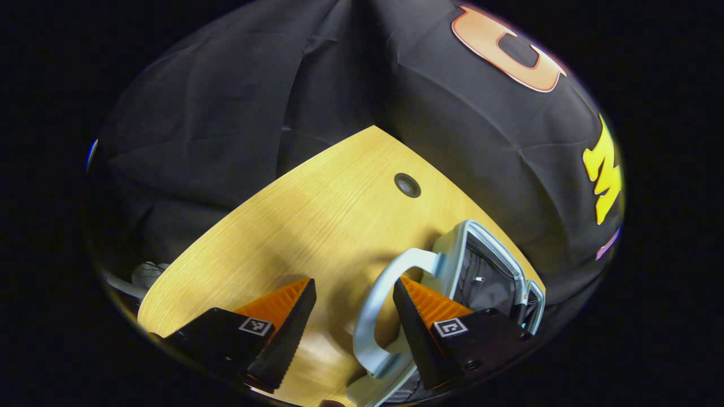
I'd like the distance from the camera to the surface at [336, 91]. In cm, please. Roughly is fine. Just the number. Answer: 32
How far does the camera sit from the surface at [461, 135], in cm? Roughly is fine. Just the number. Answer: 29
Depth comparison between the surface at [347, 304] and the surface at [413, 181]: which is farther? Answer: surface at [413, 181]
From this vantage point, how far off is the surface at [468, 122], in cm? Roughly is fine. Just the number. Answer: 27
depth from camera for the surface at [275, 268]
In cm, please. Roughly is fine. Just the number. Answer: 12
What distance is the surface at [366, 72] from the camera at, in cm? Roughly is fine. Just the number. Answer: 27
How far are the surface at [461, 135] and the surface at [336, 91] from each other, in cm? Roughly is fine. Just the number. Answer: 29
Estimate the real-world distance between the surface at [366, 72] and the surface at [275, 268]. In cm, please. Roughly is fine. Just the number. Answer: 40
